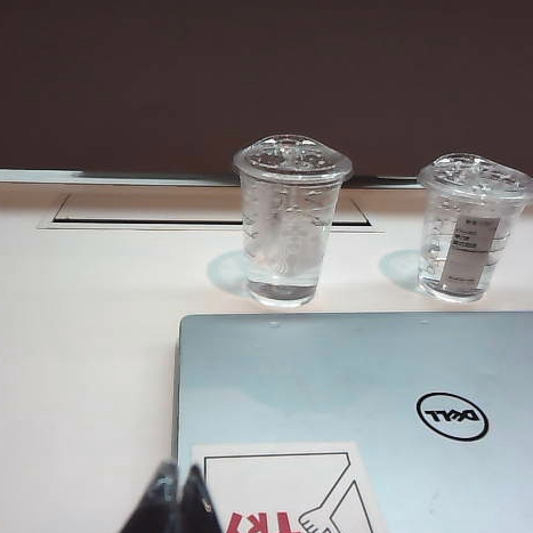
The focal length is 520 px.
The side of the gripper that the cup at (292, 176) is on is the right.
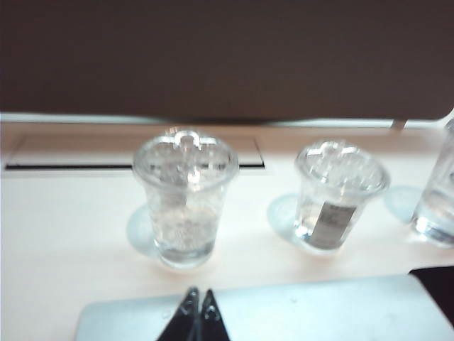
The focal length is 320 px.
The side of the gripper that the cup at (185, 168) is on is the left.
